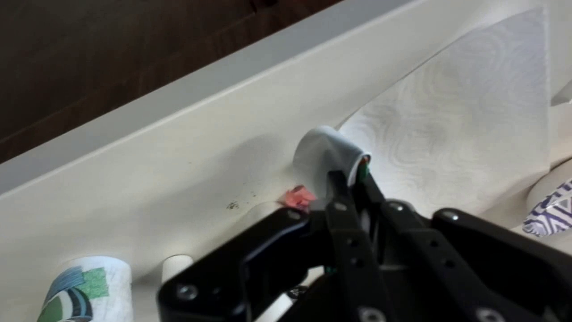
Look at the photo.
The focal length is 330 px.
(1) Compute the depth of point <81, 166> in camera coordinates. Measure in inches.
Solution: 8.3 inches
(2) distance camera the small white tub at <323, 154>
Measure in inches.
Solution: 6.6 inches
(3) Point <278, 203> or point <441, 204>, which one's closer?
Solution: point <278, 203>
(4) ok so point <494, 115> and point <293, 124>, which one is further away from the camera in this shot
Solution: point <494, 115>
